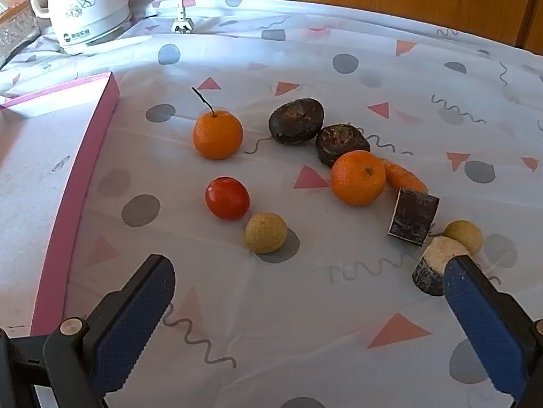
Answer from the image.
(1) Suppose the kettle is pushed on its right side, camera view. Does it slide toward the red tomato at [227, 199]?
Solution: no
(2) Rotating the picture 90 degrees counterclockwise, which would sit farther left, the kettle or the small yellow fruit at [266, 231]?
Solution: the kettle
(3) A point one quarter of the way from the red tomato at [227, 199] toward the kettle lies on which side of the red tomato at [227, 199], right or left?
Solution: left
